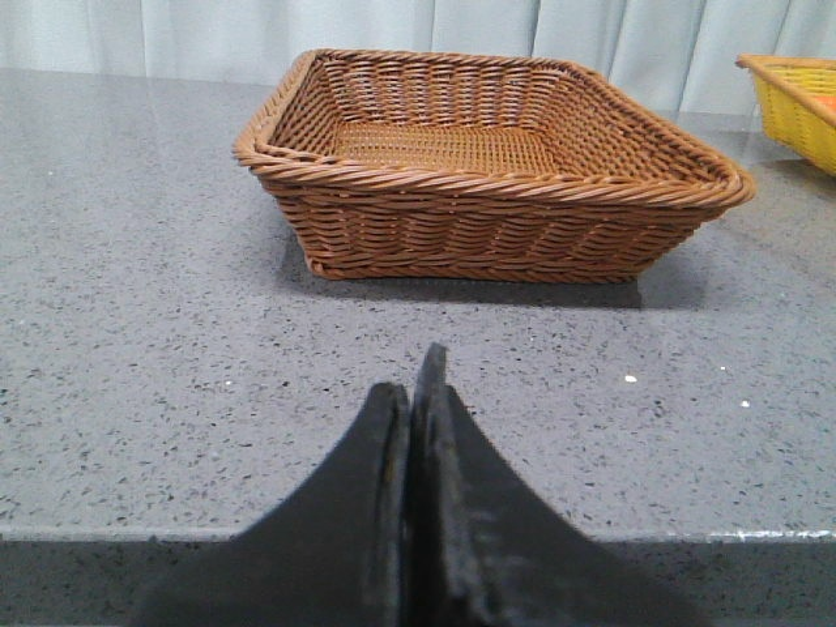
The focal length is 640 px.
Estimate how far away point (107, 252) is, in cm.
33.1
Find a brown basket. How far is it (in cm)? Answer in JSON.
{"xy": [483, 222], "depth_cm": 28.9}
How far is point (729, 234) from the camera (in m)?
0.416
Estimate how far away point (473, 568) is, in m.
0.063
